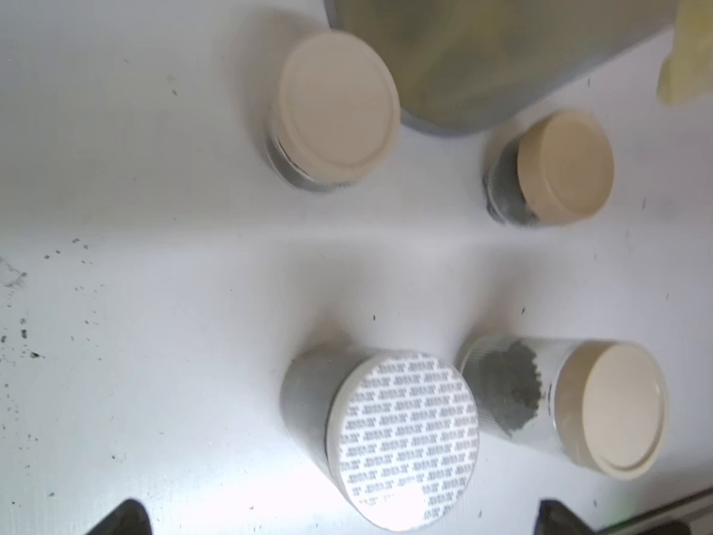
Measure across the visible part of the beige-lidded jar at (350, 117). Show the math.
Physical size ≈ 7.8 cm
Edges: (274, 96), (398, 131)
Apparent size = √((398 - 274)² + (131 - 96)²) = 129 px
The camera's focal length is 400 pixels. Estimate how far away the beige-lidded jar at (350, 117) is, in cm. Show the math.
Depth = focal length · physical size / apparent size = 400 · 7.8 / 129 = 24.2 cm
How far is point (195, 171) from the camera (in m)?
0.284
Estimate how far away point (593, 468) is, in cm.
24.8
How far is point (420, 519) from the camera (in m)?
0.200
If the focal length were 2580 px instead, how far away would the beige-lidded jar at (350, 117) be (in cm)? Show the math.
Depth = focal length · physical size / apparent size = 2580 · 7.8 / 129 = 156.0 cm
